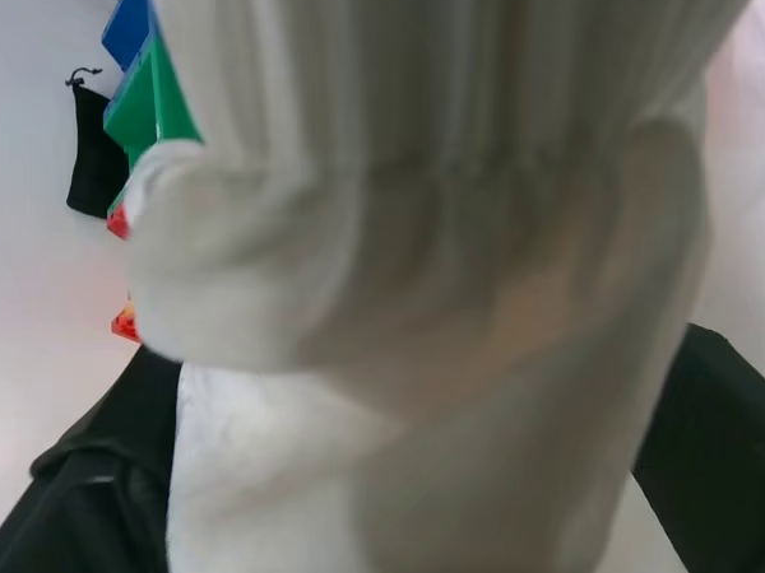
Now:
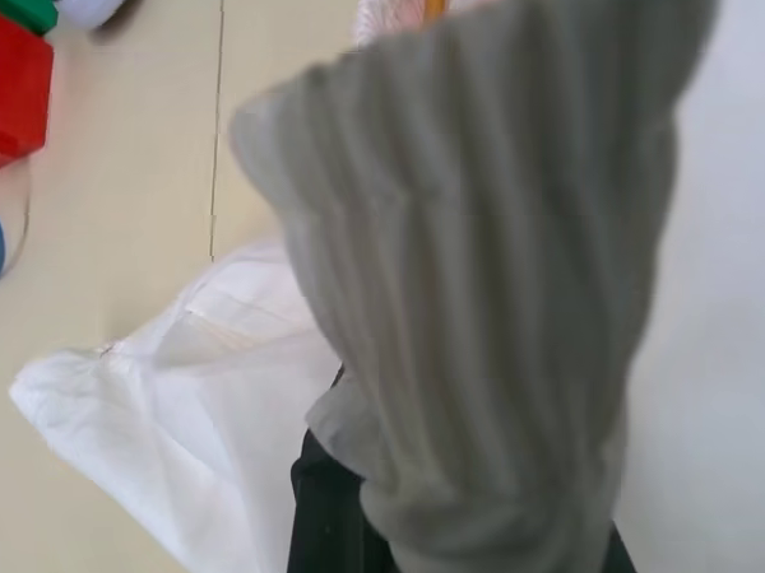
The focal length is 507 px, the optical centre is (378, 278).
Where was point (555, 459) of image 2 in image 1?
on the gripper
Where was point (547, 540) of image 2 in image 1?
on the gripper
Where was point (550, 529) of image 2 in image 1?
on the gripper
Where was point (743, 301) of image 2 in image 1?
out of view
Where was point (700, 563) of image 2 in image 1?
out of view
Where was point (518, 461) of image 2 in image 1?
on the gripper
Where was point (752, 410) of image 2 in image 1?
out of view
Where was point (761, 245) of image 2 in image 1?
out of view
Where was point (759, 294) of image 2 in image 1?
out of view
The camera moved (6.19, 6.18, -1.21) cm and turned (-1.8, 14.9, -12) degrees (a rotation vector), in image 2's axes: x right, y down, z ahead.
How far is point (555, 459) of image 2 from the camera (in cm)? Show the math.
In image 1: it moves with the camera, so can't triangulate
Estimated depth ≈ 7.9 cm
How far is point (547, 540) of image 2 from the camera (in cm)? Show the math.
In image 1: it moves with the camera, so can't triangulate
Estimated depth ≈ 6.7 cm
